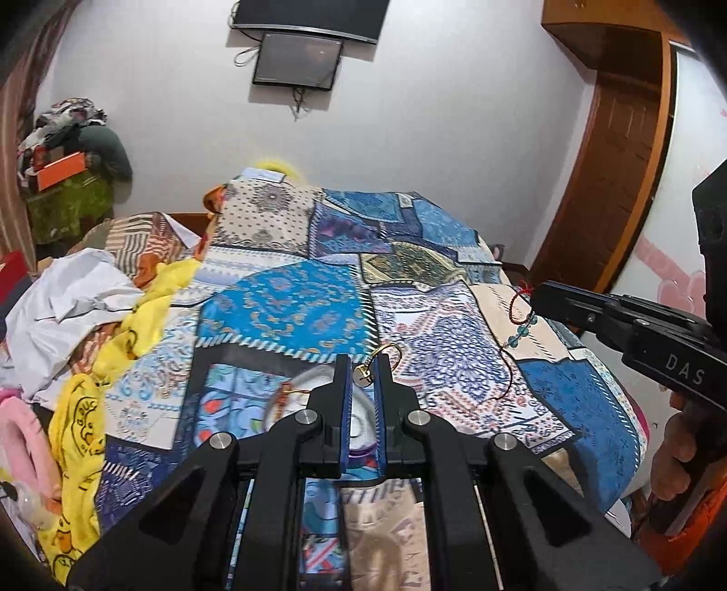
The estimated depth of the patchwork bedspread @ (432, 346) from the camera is 0.323 m.
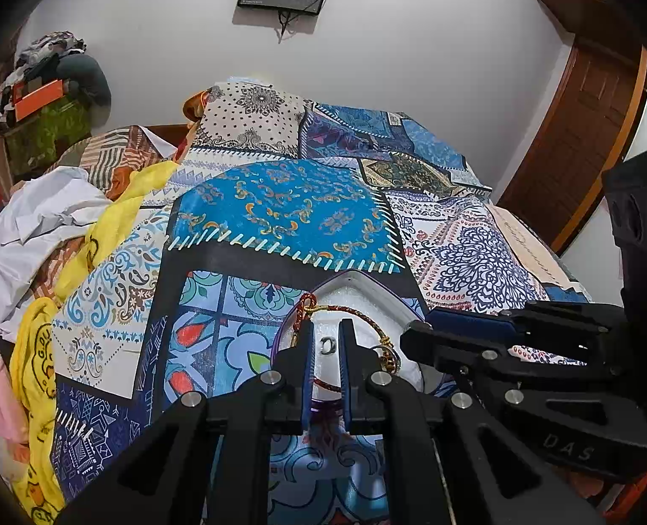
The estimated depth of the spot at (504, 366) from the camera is 0.077 m.
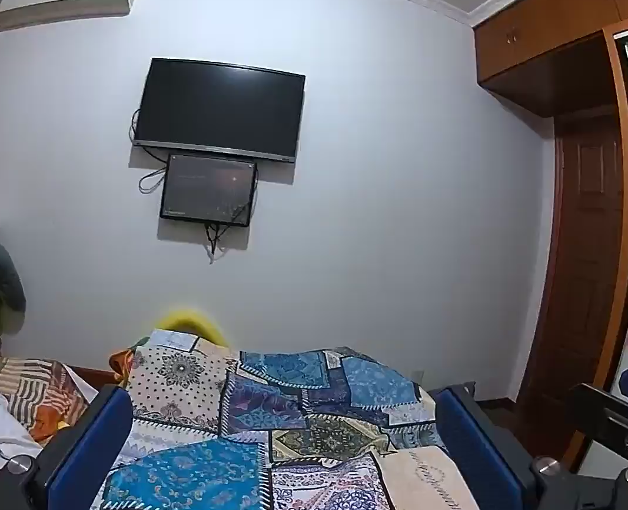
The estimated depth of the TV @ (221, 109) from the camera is 1.489 m.
